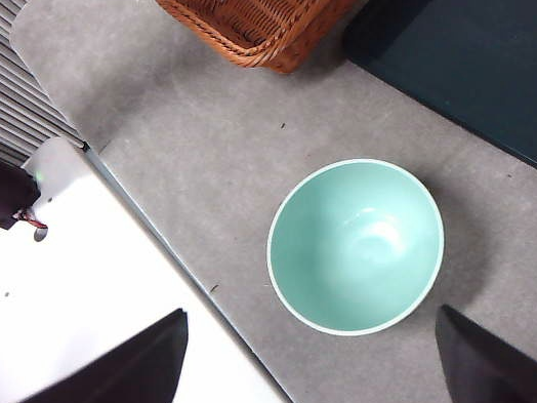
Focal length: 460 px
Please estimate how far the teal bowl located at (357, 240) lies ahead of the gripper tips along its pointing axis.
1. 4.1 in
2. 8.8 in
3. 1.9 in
2
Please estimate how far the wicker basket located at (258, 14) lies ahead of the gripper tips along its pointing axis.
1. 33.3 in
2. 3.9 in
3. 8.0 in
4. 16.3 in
4
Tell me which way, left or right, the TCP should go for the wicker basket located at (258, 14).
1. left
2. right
1
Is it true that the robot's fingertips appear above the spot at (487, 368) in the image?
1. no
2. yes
2
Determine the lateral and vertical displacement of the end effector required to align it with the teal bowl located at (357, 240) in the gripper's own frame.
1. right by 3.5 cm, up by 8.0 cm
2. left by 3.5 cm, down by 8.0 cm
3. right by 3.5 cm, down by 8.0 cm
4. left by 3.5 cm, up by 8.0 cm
3
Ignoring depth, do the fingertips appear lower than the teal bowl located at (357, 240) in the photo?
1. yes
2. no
1
